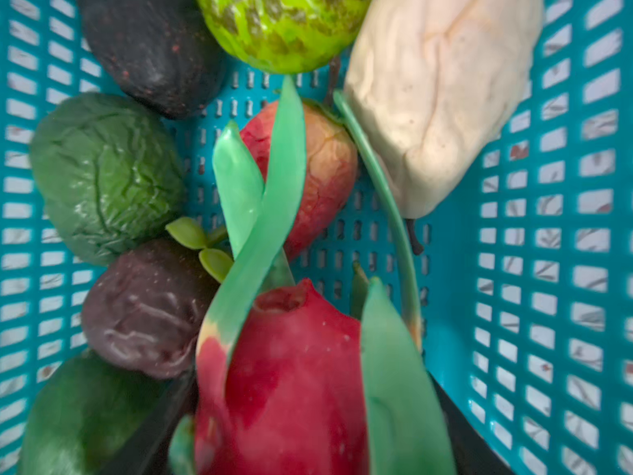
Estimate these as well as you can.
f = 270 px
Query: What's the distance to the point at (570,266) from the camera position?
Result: Roughly 0.091 m.
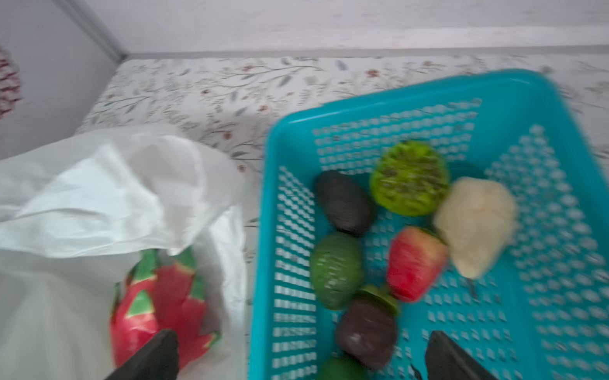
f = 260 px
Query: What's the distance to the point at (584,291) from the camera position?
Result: Roughly 0.191 m.
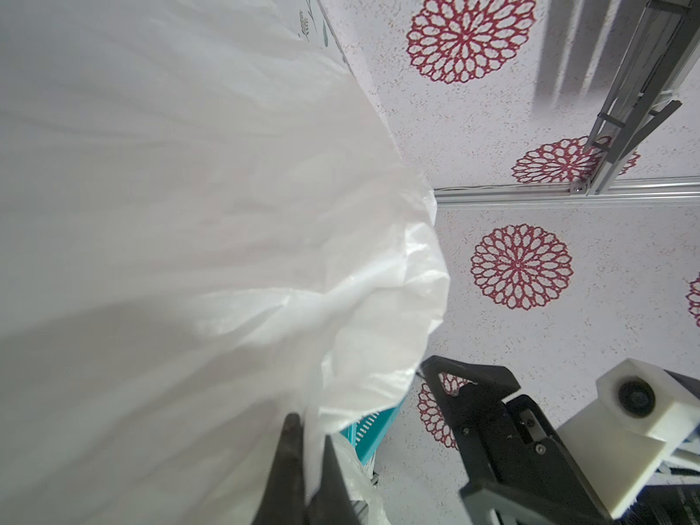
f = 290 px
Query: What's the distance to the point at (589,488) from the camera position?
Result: Roughly 0.198 m.
